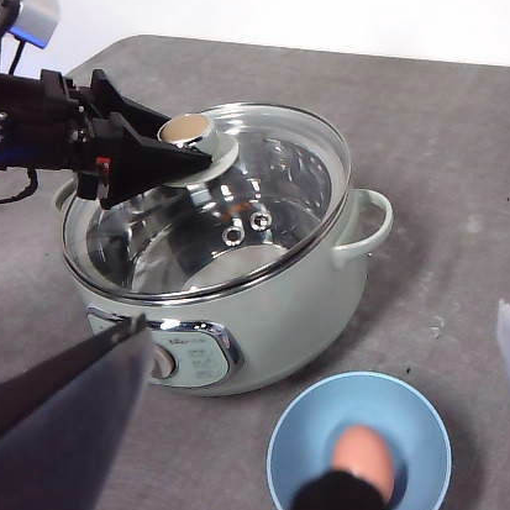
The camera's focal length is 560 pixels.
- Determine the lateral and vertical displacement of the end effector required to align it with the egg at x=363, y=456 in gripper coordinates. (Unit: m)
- It's 0.023 m right and 0.211 m down.
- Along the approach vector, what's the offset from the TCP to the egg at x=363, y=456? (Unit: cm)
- Still 17.8 cm.
